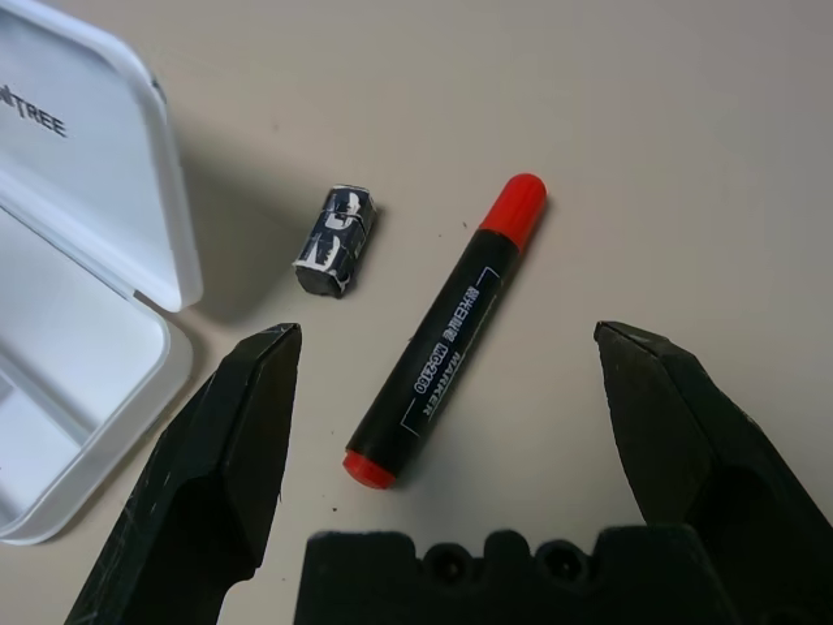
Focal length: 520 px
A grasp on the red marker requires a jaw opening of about 0.019m.
